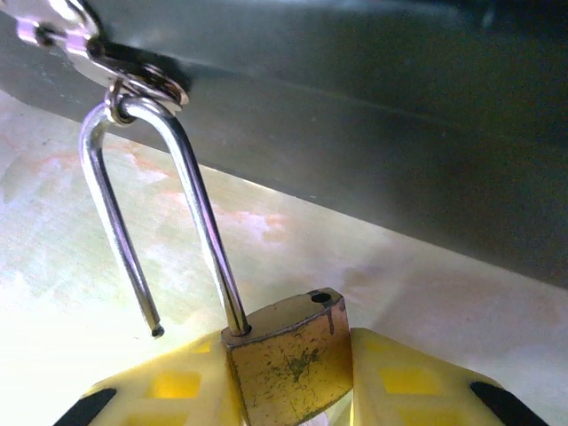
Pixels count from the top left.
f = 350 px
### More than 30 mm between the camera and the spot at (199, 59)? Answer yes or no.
Yes

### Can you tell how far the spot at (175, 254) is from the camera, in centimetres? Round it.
About 12 cm

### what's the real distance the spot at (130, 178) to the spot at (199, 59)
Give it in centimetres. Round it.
About 8 cm

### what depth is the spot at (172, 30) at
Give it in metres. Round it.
About 0.06 m

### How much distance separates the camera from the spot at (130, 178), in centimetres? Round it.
About 13 cm

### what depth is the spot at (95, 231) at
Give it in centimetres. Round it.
About 13 cm

